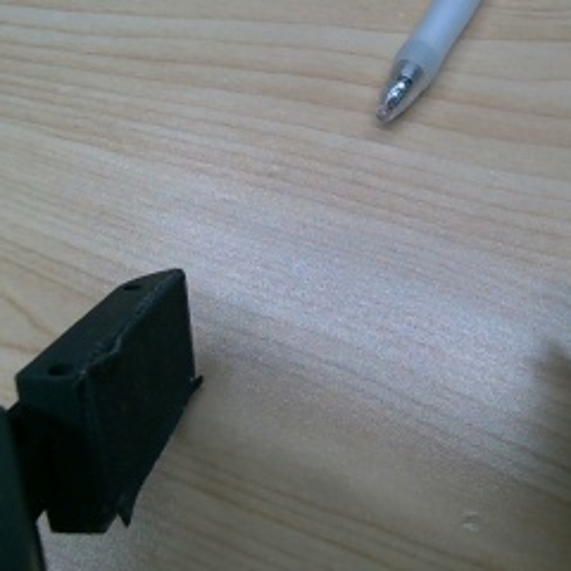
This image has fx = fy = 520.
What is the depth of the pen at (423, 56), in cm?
13.0
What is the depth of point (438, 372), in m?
0.102
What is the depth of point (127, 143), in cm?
12.9
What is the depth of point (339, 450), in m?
0.095
